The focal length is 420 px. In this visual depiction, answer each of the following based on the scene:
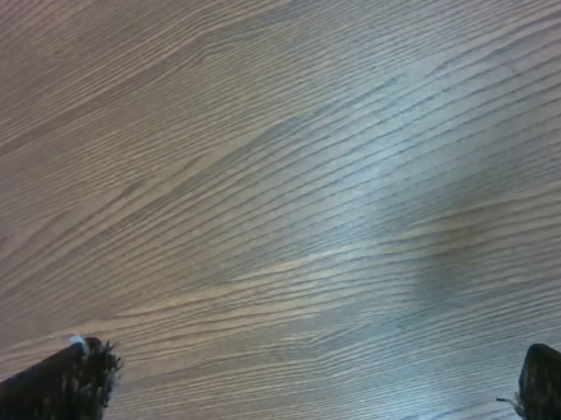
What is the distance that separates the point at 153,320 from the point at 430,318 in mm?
272

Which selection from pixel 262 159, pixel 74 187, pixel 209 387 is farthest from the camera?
pixel 74 187

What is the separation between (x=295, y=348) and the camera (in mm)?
384

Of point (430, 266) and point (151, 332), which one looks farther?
point (151, 332)

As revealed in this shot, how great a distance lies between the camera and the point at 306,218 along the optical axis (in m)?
0.368

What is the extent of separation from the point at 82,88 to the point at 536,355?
45.8 centimetres

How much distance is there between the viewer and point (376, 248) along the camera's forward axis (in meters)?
0.349

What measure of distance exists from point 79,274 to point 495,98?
1.432ft

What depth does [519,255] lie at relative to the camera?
0.311 metres

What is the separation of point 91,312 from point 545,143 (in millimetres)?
462

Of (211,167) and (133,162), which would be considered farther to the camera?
(133,162)

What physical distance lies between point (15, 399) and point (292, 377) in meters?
0.345

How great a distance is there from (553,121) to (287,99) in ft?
0.704

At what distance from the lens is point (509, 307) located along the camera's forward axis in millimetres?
317

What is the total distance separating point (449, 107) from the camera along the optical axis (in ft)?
1.044

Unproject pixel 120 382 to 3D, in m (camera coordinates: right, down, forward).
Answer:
(-0.169, 0.184, 0.456)

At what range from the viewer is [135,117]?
416 mm

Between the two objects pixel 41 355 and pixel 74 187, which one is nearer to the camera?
pixel 74 187

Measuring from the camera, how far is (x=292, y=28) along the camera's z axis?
35.5cm

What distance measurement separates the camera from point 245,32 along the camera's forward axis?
0.370 meters

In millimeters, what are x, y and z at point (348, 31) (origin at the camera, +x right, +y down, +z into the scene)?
(57, -149, 339)

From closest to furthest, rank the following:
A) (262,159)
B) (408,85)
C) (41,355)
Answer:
(408,85), (262,159), (41,355)

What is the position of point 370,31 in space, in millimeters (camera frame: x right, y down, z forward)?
(74, -147, 333)
